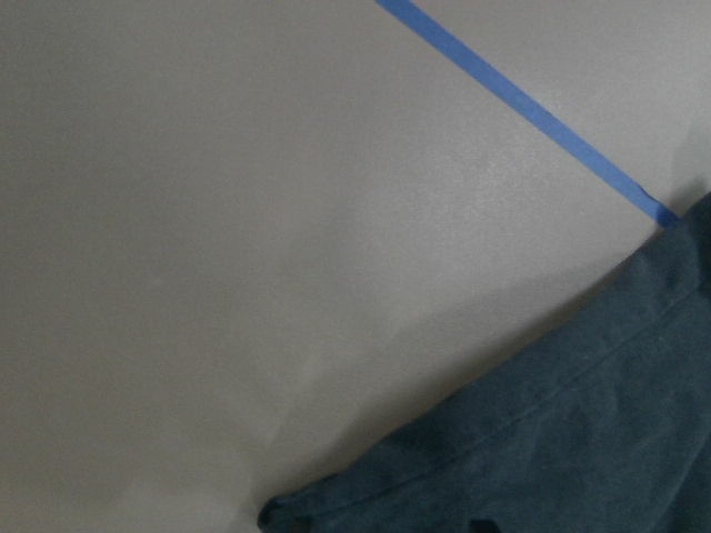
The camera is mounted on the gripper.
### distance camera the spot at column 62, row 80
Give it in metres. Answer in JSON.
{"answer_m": 0.160}

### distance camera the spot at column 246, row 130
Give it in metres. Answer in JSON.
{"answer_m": 0.178}

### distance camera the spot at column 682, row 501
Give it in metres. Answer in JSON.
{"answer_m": 0.223}

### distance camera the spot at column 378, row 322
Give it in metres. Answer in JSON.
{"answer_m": 0.189}

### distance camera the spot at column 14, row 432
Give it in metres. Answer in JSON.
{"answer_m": 0.147}

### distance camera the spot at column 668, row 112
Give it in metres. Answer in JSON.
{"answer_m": 0.251}

